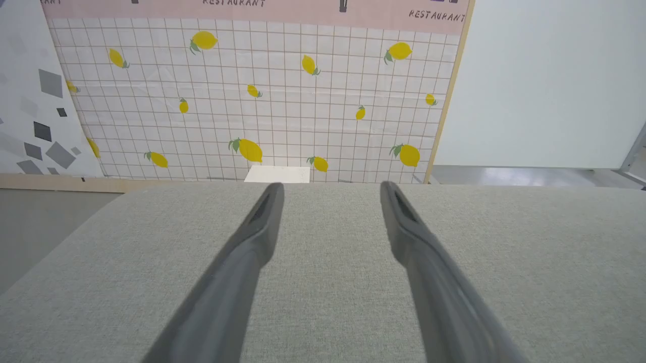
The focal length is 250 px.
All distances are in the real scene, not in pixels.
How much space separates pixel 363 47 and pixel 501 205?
59.0 cm

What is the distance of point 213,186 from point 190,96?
53.2cm

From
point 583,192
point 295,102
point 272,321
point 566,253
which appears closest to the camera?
point 272,321

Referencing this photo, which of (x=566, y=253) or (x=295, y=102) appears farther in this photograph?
(x=295, y=102)

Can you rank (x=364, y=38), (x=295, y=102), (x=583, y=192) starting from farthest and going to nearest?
(x=295, y=102) → (x=364, y=38) → (x=583, y=192)

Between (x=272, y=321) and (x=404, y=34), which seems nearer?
(x=272, y=321)

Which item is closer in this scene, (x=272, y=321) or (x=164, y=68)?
(x=272, y=321)

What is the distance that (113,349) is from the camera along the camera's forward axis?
7.11 inches

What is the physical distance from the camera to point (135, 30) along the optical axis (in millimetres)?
682

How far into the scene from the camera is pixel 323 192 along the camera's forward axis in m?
0.389

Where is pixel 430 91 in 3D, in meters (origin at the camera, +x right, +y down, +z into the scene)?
(0.359, -0.275, 0.816)

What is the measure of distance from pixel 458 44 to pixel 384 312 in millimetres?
838

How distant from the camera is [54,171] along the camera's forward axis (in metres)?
0.893

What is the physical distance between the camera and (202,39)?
707 mm

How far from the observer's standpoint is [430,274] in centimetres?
6.7

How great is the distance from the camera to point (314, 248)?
275 millimetres

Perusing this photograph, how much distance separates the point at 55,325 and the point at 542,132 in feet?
4.988

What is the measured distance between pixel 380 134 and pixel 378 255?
67.2 cm

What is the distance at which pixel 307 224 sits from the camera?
312 millimetres

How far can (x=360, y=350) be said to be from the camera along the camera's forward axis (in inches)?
7.25

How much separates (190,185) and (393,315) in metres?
0.361

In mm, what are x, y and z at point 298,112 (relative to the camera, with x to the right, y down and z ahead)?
(-82, -206, 830)

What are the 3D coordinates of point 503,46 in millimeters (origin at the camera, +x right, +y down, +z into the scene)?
(666, -468, 882)
